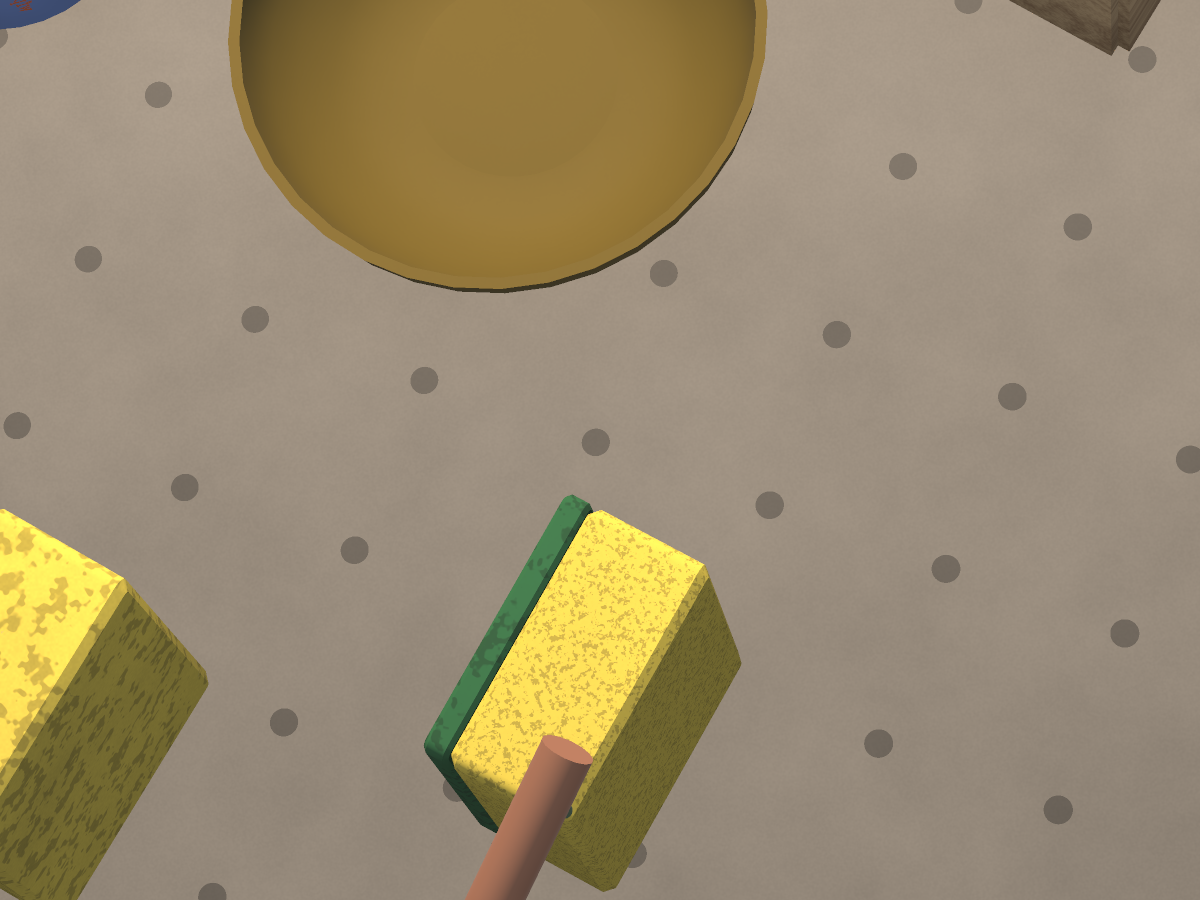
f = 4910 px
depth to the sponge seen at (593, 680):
3.3 feet.
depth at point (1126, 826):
4.1 feet.
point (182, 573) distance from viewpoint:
4.3 feet.
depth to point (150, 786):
4.2 feet.
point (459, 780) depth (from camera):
3.4 feet.
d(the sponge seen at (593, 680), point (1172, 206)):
1.1 feet.
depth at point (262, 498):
4.3 feet.
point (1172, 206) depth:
4.2 feet.
